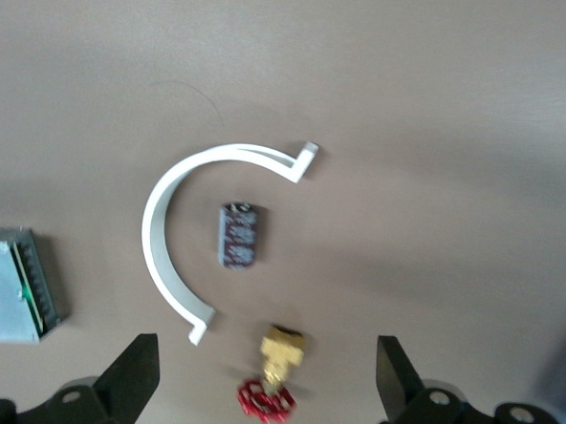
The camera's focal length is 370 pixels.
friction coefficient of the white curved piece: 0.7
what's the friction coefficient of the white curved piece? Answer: it's 0.7
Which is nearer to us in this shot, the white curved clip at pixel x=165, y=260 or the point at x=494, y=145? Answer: The point at x=494, y=145.
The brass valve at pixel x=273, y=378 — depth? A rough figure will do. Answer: About 12 inches.
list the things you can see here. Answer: a white curved piece, a small dark cylinder, a brass valve with a red knob, a metal box-like part and two black gripper fingers.
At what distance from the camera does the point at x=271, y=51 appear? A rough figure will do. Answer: About 10 inches.
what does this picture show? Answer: a few small parts, including a white curved piece and a brass valve with a red knob, lie on a plain greyish-beige surface with black gripper fingers at the bottom edge.
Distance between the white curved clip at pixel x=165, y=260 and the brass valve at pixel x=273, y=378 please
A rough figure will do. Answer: About 5 inches.
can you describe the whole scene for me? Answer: a white c-shaped piece lies on a plain greyish-beige surface, curving around a small dark cylinder with pale markings. below it is a brass fitting with a red knob, and a metal box-like part with a bit of green is cut off at the left edge. two black gripper fingers reach in from the bottom corners.
